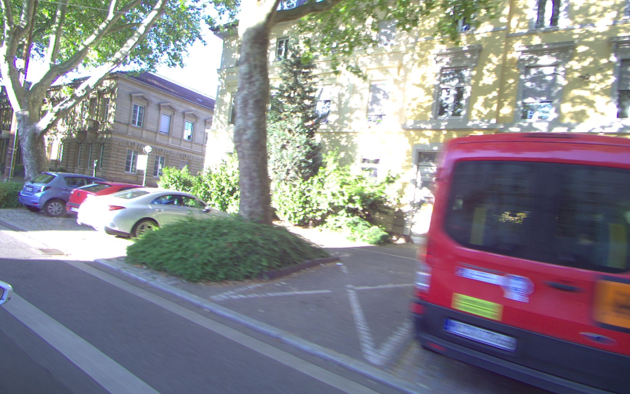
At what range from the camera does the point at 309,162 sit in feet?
49.6

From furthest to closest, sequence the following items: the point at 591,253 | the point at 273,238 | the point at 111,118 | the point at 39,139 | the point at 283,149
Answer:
the point at 111,118 > the point at 283,149 > the point at 39,139 > the point at 273,238 > the point at 591,253

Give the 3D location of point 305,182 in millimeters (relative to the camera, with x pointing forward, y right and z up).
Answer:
(15475, -532, 1069)

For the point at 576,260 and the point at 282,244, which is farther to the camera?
the point at 282,244

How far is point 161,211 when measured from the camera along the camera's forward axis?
8621mm

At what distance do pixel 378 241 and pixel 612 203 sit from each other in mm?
10669

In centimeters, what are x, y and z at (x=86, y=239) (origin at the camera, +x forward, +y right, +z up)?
(825, -587, -81)

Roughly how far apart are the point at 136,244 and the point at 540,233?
694 cm

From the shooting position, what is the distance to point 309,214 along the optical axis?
15399 millimetres

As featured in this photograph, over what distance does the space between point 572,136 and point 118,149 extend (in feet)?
111

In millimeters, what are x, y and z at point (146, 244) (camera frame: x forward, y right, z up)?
(6608, -3469, -757)

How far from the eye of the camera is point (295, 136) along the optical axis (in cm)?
1512

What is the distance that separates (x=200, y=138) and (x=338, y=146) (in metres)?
23.6

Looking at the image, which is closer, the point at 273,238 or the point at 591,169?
the point at 591,169

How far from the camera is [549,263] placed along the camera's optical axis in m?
2.78

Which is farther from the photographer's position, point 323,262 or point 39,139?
point 39,139

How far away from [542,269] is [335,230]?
12.2 meters

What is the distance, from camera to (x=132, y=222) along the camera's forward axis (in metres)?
8.01

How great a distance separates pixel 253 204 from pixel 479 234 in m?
5.29

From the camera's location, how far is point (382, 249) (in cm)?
1235

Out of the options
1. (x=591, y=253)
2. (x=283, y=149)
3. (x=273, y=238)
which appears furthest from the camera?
(x=283, y=149)

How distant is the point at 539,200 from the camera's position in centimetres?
280

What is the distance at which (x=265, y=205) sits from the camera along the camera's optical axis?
751 centimetres
